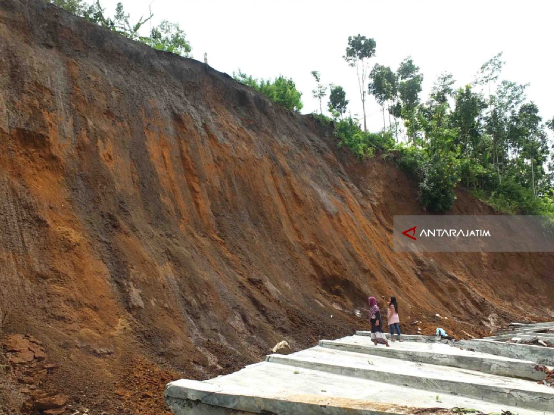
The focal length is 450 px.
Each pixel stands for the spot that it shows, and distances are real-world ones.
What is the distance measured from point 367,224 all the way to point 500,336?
7727 millimetres

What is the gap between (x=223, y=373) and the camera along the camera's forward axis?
22.8 feet

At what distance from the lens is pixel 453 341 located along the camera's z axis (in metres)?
8.94

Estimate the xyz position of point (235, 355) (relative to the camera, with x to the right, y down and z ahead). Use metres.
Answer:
(-0.70, 2.53, 7.65)

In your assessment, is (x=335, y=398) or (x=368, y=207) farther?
(x=368, y=207)

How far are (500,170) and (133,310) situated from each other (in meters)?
29.6

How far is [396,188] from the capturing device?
21.4 meters

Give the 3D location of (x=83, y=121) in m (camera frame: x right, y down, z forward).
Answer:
(-4.42, -1.96, 10.31)

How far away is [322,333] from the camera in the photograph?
9772 mm

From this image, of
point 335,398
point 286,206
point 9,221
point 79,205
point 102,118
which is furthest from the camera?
point 286,206

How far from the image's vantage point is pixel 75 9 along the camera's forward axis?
2283 cm

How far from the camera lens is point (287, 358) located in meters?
6.31

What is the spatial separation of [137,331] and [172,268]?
1.97 m

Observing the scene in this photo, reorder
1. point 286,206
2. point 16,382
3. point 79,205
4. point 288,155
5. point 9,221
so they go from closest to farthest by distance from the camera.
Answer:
point 16,382 < point 9,221 < point 79,205 < point 286,206 < point 288,155

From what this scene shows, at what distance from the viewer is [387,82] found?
34092 millimetres

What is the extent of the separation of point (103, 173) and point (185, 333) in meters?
4.21

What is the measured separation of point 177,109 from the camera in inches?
523

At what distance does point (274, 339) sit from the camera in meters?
8.74

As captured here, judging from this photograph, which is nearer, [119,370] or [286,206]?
[119,370]

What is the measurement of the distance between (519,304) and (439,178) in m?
6.64

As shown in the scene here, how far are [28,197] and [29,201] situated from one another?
8 centimetres

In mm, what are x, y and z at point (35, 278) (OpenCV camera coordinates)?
(-3698, 1084, 6917)
